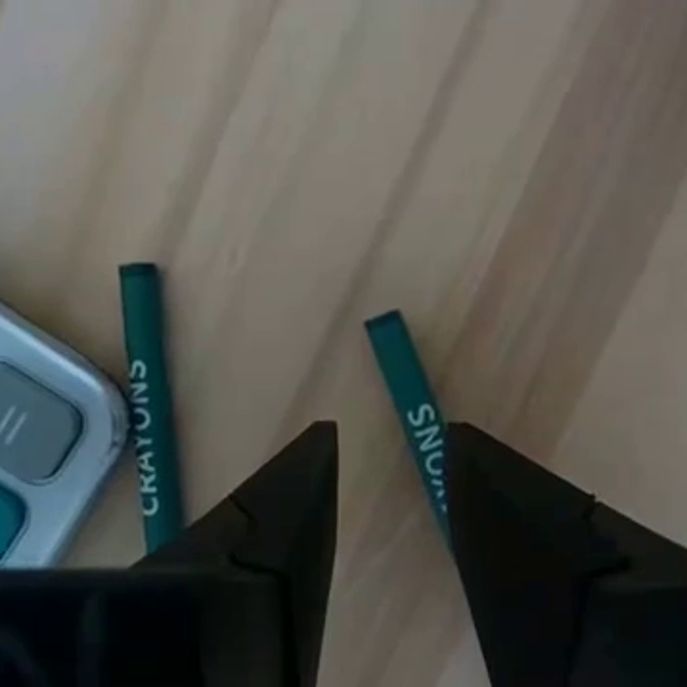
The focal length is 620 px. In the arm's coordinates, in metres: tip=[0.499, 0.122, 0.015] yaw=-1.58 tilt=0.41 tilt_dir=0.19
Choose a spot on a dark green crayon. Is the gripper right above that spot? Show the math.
Dark green crayon: at (412, 421)
Going straight down, the gripper lands at: (402, 447)
Offset right in the picture ~ 0.002 m
Offset up in the picture ~ 0.006 m
Picture right, in the arm's axes = (cos(yaw), sin(yaw)) = (cos(-1.58), sin(-1.58)) = (-0.009, -1.000)
Picture up, in the arm's axes = (-sin(yaw), cos(yaw)) = (1.000, -0.009)
Move = offset right * picture right + offset up * picture up = 0.002 * (-0.009, -1.000) + 0.006 * (1.000, -0.009) = (0.006, -0.002) m
Target = tip + move = (0.499, 0.122) + (0.006, -0.002) = (0.505, 0.120) m
Length of the move = sqrt(0.006**2 + (-0.002)**2) = 0.006 m
Lined up (within 0.02 m)? 0.006 < 0.02, so yes
